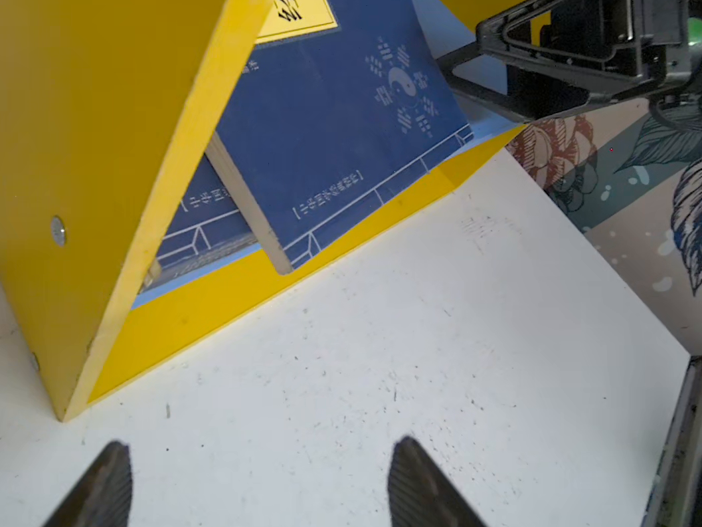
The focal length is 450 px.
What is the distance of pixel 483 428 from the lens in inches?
17.33

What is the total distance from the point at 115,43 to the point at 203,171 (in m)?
0.069

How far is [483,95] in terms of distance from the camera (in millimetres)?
327

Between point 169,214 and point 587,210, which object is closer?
point 169,214

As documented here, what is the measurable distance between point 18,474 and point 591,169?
0.821m

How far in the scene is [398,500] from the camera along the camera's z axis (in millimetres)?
100

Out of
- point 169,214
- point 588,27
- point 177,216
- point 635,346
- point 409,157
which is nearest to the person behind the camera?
point 169,214

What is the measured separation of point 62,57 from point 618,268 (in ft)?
2.827

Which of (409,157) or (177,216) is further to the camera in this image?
(409,157)

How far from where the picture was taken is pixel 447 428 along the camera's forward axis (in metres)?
0.414

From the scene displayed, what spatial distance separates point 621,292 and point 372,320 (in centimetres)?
46.5

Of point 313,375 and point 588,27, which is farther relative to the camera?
point 313,375

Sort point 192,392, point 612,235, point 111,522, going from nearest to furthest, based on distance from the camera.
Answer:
point 111,522, point 192,392, point 612,235

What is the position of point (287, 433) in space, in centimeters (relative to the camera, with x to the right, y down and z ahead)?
(-4.7, 10.9, 32.5)

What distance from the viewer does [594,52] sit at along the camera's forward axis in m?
0.264

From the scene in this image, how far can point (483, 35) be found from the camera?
25.6 cm

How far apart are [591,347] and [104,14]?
0.625 metres

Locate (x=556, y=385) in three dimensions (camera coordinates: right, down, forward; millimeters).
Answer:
(201, 111, 532)

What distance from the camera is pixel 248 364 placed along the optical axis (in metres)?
0.331

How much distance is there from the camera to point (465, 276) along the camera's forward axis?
0.538 metres

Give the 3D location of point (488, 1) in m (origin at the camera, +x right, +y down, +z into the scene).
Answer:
(0.148, -0.273, 0.508)

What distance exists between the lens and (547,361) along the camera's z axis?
0.545m

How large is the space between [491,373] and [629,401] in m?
0.208
